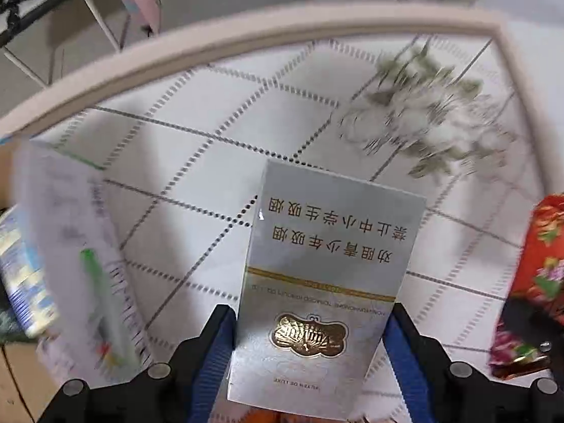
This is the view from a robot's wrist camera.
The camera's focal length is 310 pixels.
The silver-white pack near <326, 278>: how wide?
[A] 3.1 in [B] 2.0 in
[B] 2.0 in
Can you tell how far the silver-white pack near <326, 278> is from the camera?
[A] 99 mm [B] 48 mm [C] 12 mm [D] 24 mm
[A] 99 mm
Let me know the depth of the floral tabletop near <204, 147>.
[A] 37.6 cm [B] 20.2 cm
[B] 20.2 cm
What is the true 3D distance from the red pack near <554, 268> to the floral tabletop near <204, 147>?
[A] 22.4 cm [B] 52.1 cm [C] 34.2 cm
[A] 22.4 cm
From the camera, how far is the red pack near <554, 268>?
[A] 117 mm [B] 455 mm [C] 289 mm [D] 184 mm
[A] 117 mm
